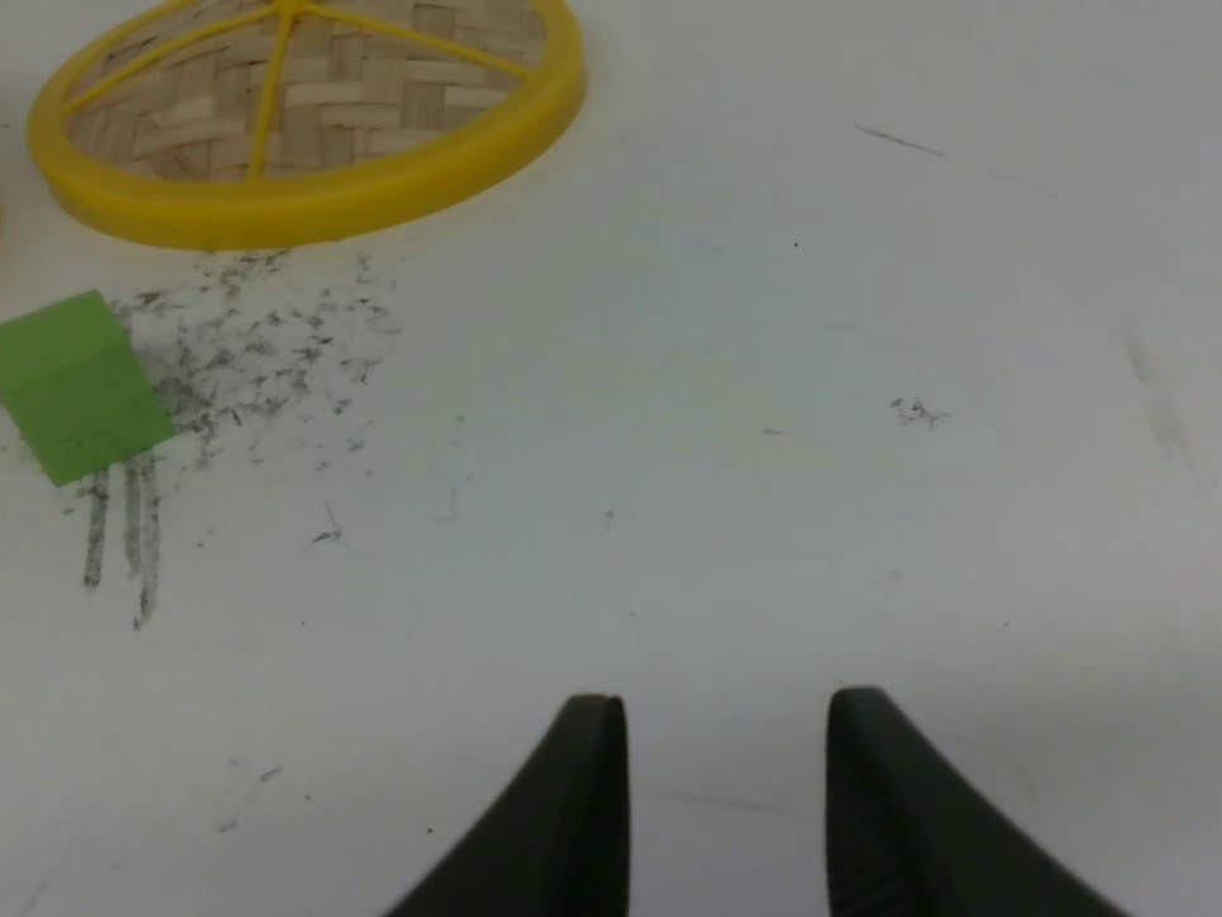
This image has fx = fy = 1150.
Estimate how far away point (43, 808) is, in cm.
21.8
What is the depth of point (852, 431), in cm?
27.4
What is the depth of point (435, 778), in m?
0.22
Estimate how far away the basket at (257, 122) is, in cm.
38.5
